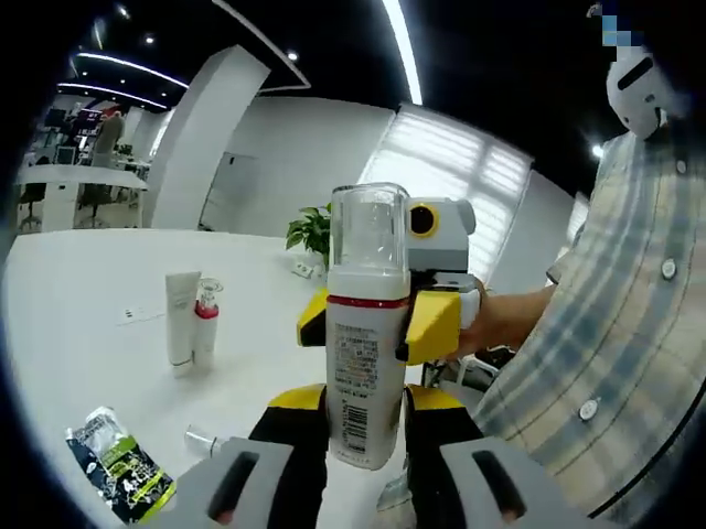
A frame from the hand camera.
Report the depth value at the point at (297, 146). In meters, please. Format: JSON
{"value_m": 2.52}
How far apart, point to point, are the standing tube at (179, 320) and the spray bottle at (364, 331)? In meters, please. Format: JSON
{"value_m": 0.31}
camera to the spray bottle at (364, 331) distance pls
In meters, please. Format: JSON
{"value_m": 0.08}
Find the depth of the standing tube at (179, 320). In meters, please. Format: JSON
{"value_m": 0.25}
